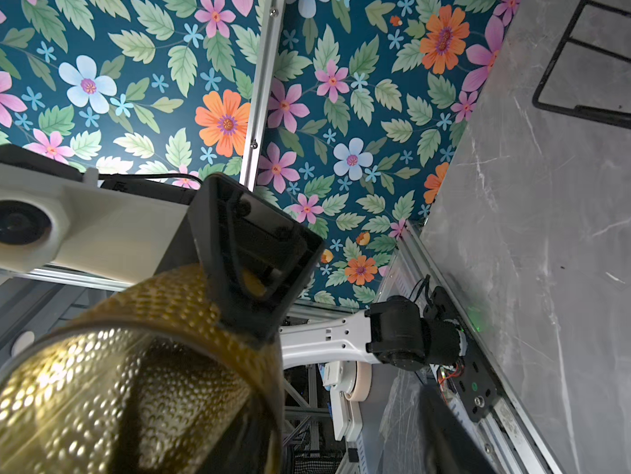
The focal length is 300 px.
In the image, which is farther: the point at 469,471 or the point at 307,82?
the point at 307,82

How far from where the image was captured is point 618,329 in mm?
255

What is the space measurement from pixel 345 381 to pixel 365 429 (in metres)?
0.112

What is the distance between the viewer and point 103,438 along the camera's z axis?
9.8cm

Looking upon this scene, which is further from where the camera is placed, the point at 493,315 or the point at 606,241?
the point at 493,315

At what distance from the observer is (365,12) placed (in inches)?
20.60

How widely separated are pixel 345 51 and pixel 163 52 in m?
0.326

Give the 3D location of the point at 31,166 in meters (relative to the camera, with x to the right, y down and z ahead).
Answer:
(-0.120, -0.028, 0.138)

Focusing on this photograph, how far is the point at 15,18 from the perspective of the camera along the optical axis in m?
0.532

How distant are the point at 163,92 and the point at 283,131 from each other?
0.750 ft

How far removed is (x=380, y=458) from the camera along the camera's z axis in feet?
2.106

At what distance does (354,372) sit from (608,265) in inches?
23.39

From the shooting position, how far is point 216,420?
0.346 ft

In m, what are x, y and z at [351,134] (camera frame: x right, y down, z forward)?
(0.081, -0.205, 0.628)

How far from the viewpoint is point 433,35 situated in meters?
0.539

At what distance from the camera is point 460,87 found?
1.905 ft

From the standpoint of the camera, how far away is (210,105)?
59.3 centimetres

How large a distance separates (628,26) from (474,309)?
36.3 centimetres

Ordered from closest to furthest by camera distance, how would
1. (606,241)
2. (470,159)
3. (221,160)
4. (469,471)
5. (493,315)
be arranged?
(469,471), (606,241), (493,315), (470,159), (221,160)

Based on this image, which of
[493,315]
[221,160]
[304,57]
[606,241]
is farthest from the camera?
[221,160]

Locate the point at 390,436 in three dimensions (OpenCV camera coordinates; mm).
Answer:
(158, 382, 614)

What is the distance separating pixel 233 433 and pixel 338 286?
2.426 ft

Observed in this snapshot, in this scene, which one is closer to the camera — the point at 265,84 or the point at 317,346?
the point at 317,346
